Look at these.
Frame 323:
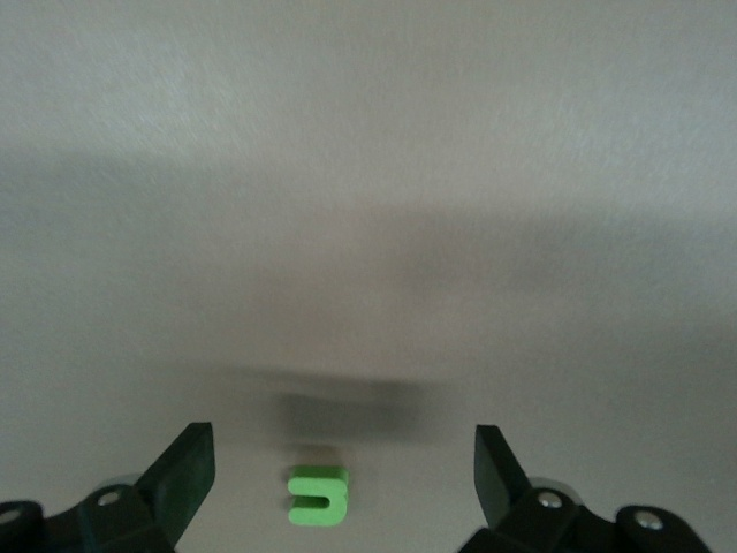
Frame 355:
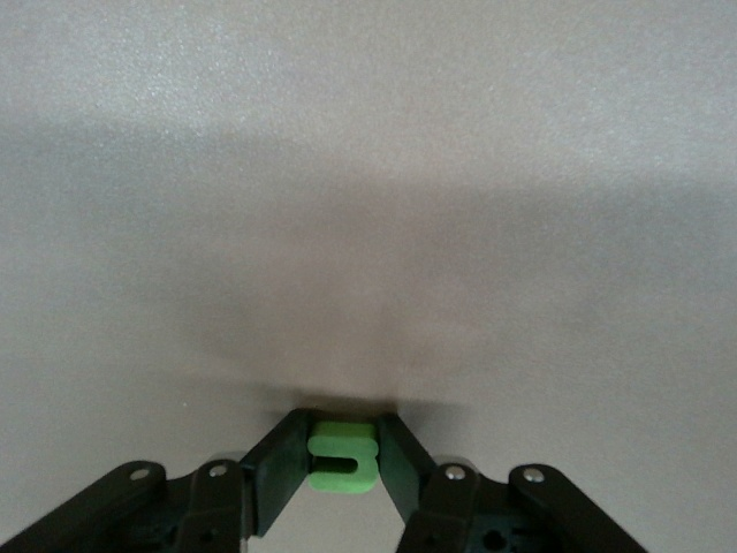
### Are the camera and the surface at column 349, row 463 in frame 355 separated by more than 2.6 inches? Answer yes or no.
Yes

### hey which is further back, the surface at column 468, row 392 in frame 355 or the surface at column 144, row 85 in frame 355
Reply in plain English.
Between the surface at column 468, row 392 in frame 355 and the surface at column 144, row 85 in frame 355, the greater distance from the camera belongs to the surface at column 468, row 392 in frame 355.

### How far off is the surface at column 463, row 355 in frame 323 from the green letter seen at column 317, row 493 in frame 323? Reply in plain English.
As the crow flies, the green letter seen at column 317, row 493 in frame 323 to the surface at column 463, row 355 in frame 323 is 3.2 inches.

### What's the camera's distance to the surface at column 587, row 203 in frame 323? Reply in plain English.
The depth of the surface at column 587, row 203 in frame 323 is 6.3 inches.

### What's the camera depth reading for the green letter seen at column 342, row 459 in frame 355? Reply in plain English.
The range from the camera to the green letter seen at column 342, row 459 in frame 355 is 5.9 inches.

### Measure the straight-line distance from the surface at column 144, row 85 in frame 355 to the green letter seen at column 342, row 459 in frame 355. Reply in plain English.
The distance of the surface at column 144, row 85 in frame 355 from the green letter seen at column 342, row 459 in frame 355 is about 5.1 inches.

